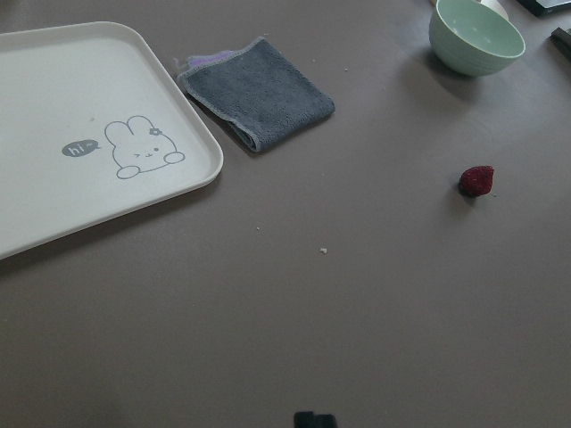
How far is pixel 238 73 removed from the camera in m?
0.434

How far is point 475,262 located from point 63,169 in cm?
37.0

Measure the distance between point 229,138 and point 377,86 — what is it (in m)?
0.217

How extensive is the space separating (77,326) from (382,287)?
9.10 inches

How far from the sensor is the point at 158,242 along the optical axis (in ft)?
1.039

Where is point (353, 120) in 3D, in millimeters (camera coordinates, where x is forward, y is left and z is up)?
(458, -75, 106)

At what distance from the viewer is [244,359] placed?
11.27 inches

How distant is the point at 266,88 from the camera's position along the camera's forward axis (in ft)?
1.419

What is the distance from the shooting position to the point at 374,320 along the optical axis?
330 millimetres

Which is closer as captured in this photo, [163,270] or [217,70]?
[163,270]

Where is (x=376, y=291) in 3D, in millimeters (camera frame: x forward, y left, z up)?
(345, -76, -62)

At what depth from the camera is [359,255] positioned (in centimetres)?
36.1

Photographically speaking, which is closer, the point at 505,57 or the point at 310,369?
the point at 310,369

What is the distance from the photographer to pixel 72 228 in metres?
0.295

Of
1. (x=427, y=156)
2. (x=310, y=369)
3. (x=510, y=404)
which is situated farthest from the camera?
(x=427, y=156)

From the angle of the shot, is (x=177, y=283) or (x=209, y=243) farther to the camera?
(x=209, y=243)

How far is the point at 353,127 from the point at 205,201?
0.195 meters

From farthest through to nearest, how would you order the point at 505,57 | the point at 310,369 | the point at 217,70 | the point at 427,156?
the point at 505,57 > the point at 427,156 > the point at 217,70 > the point at 310,369

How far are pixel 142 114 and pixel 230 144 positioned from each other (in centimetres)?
8.4

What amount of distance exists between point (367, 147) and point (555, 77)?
16.69 inches

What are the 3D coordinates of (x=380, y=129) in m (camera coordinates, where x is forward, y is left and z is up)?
(0.462, -0.105, 0.097)

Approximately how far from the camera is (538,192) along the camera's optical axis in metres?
0.478

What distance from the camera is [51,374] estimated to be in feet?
0.822
